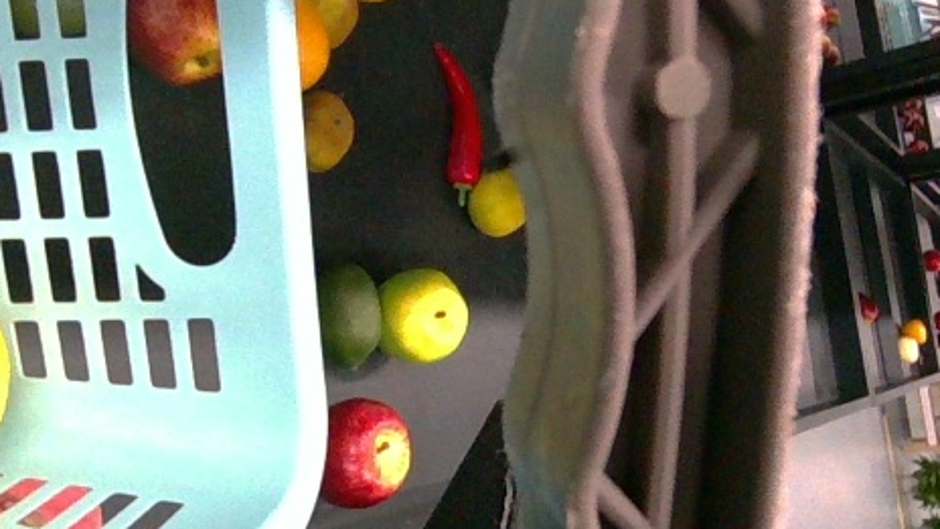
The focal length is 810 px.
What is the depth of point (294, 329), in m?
0.235
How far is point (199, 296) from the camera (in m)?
0.241
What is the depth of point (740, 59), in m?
0.067
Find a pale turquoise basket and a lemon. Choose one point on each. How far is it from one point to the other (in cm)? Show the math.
Pale turquoise basket: pixel (169, 384), depth ≈ 27.0 cm
Lemon: pixel (424, 307), depth ≈ 62.6 cm
Gap in the image plane ≈ 5.7 cm
Depth gap = 62.6 - 27.0 = 35.6 cm
Total distance = √(gap in the image plane² + depth gap²) = √(5.7² + 35.6²) = 36.1 cm
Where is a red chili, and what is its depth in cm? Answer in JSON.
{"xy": [464, 134], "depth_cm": 78.4}
